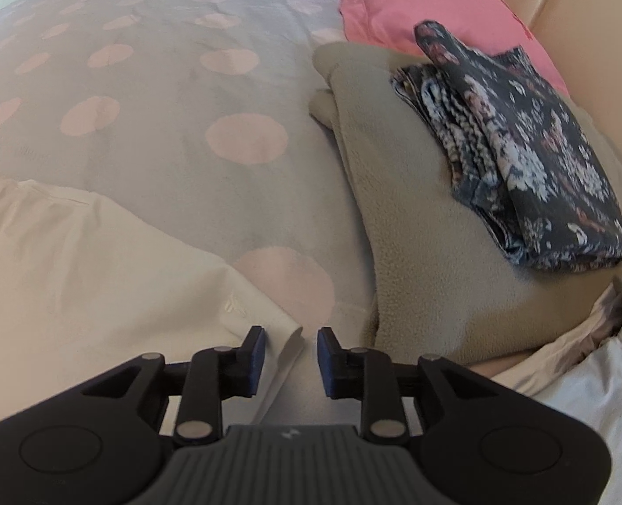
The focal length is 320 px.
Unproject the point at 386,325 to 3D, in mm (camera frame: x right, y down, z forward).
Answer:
(39, 37, 163)

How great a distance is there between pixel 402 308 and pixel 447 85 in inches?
6.68

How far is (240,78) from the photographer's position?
32.5cm

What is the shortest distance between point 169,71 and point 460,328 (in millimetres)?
390

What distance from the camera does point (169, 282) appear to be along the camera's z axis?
204 mm

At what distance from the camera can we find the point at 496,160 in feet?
0.575

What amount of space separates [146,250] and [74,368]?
0.320ft

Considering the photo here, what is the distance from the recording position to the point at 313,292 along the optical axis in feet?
0.718

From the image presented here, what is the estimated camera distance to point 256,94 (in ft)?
1.028

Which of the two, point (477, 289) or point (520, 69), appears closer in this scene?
point (477, 289)

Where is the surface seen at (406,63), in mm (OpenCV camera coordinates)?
(95, -184, 273)

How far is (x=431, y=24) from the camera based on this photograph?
218 millimetres

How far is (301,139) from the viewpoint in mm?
288

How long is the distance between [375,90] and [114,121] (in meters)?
0.252

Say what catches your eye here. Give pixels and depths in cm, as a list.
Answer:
- pink pillow [408, 0]: 40.3 cm
- folded beige fleece [408, 223]: 18.1 cm
- dark floral garment [517, 149]: 17.1 cm

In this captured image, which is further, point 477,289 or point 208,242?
point 208,242

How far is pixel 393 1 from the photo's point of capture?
409 mm

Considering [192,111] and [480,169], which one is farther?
[192,111]
